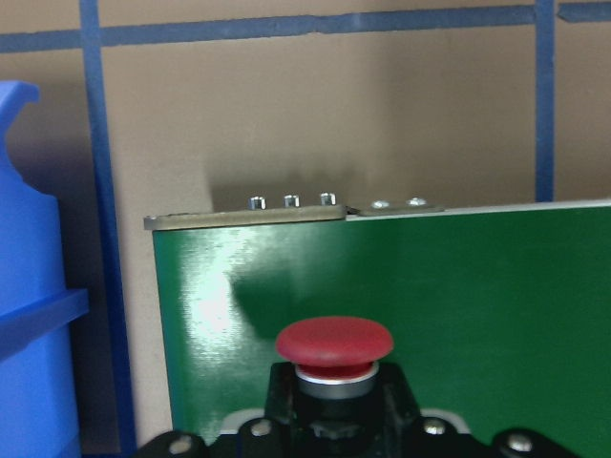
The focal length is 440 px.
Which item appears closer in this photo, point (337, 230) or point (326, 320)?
point (326, 320)

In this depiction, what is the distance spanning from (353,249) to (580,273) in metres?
0.091

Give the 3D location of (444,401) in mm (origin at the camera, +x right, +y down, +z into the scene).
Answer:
(56, 70, 181)

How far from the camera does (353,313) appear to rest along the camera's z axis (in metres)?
0.178

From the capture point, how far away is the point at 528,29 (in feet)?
0.762

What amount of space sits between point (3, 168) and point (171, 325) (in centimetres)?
10.3

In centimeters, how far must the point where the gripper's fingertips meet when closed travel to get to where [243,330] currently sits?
4.6

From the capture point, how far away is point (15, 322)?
188 mm

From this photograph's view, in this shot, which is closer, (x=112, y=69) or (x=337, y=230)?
(x=337, y=230)

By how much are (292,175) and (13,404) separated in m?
0.171

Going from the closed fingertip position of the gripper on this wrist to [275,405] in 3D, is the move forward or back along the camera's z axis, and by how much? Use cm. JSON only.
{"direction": "back", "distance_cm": 3.5}

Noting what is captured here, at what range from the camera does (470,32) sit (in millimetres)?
233

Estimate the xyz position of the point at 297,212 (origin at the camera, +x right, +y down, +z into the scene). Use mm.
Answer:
(-4, -7, 174)

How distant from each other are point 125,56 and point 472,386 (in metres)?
0.235

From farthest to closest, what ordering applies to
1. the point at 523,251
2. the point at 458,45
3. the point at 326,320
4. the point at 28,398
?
the point at 458,45 → the point at 28,398 → the point at 523,251 → the point at 326,320

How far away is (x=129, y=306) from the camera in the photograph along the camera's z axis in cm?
25.1

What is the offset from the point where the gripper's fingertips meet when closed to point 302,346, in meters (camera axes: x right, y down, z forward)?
(-0.014, -0.022, -0.024)

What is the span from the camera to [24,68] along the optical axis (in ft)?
0.784

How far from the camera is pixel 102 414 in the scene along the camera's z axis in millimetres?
257

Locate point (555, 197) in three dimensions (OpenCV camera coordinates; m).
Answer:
(0.134, -0.018, 0.240)

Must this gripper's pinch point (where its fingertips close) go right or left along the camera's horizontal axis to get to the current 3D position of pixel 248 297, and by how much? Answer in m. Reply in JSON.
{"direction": "left", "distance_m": 0.036}

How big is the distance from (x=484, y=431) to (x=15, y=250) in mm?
221

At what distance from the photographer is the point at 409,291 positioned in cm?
17.7

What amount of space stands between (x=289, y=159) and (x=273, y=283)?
8.8 cm

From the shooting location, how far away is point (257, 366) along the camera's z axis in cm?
18.2

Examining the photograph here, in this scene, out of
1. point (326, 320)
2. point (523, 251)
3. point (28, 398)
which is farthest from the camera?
point (28, 398)

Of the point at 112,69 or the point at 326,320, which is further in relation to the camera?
the point at 112,69
